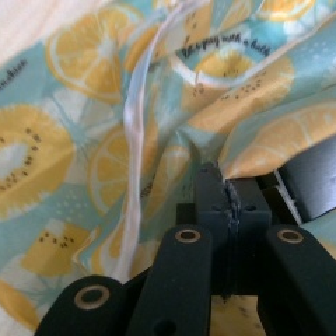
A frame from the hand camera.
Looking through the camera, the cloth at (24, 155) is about 12.4 centimeters away.
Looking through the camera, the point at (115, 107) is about 13.5 centimeters away.
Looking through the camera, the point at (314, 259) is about 6.1 centimeters away.
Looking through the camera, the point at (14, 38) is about 16.1 centimeters away.
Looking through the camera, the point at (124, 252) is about 10.2 centimeters away.
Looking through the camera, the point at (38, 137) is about 12.7 centimeters away.
